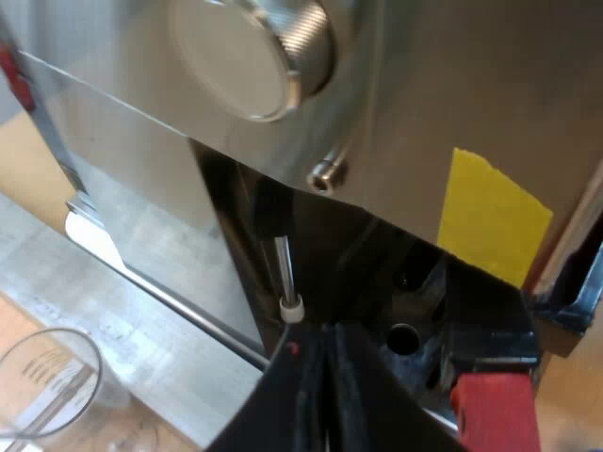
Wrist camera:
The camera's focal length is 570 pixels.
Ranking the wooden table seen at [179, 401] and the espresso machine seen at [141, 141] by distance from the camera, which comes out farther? the wooden table
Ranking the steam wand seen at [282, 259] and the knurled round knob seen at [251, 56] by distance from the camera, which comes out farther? the steam wand
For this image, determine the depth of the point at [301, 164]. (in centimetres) 16.8 centimetres
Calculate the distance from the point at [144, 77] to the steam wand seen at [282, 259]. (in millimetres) 108 millimetres
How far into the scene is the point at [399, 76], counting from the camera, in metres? 0.126 metres
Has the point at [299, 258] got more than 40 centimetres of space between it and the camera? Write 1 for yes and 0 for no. 0
